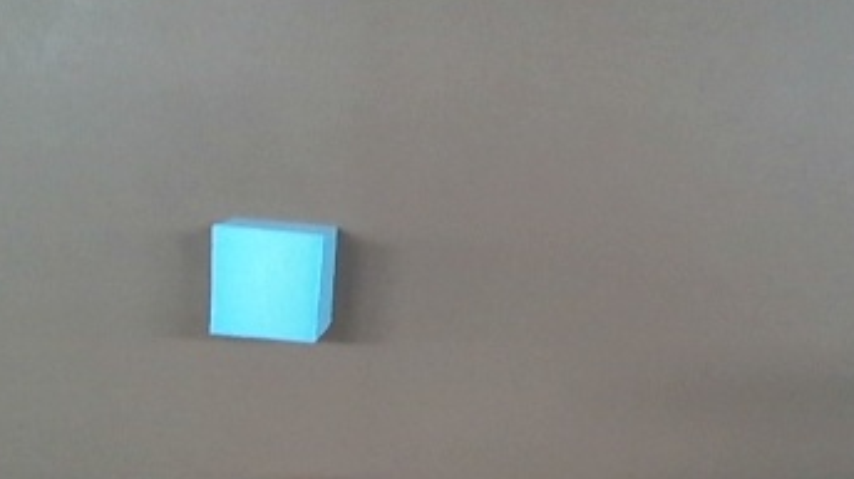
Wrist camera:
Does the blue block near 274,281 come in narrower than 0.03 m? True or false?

False

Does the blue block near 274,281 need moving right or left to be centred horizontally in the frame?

Right

